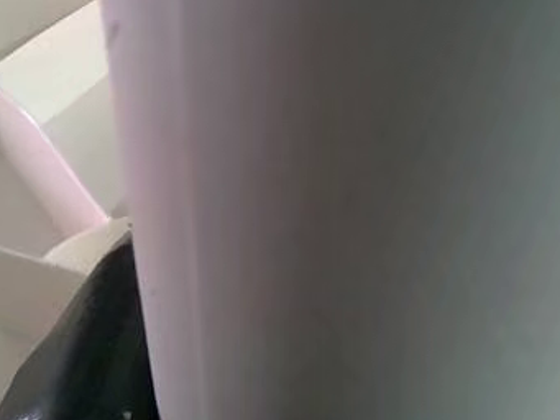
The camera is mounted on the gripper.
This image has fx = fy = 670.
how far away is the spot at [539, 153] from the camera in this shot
0.045 metres, roughly.
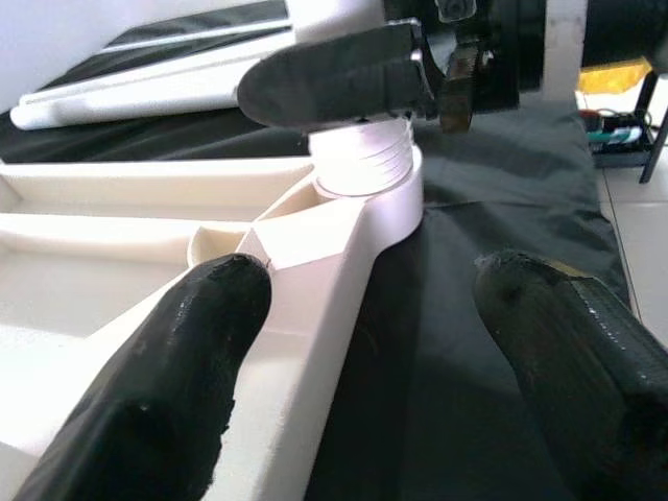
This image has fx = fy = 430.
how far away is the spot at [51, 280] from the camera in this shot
0.234 metres, roughly.
